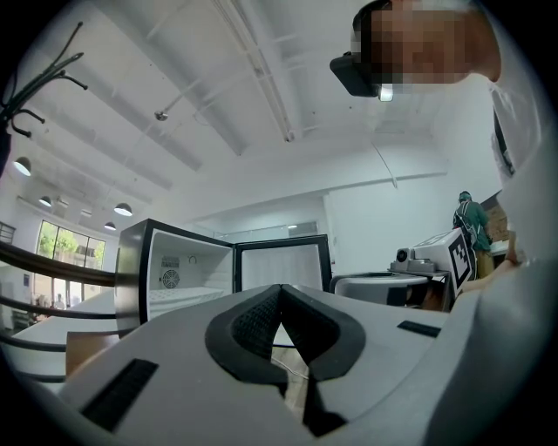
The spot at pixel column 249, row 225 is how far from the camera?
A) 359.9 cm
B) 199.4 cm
A
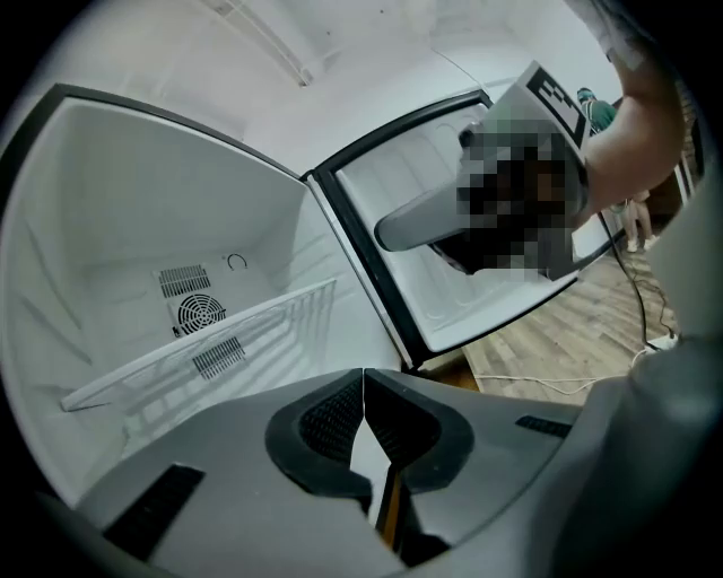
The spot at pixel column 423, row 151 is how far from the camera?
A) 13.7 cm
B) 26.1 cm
B
